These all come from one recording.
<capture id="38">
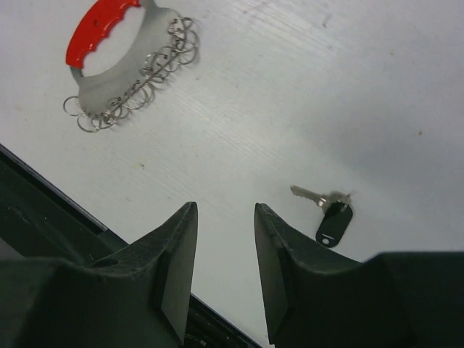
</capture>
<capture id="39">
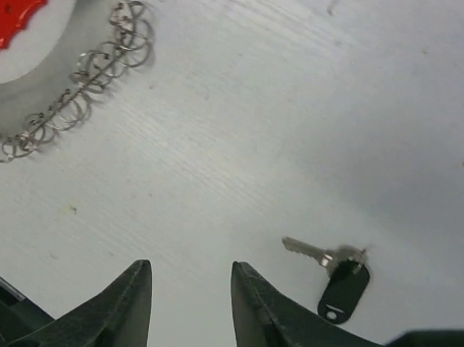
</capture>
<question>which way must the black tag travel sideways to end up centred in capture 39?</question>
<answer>Left</answer>
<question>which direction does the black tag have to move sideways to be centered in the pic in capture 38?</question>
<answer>Left</answer>
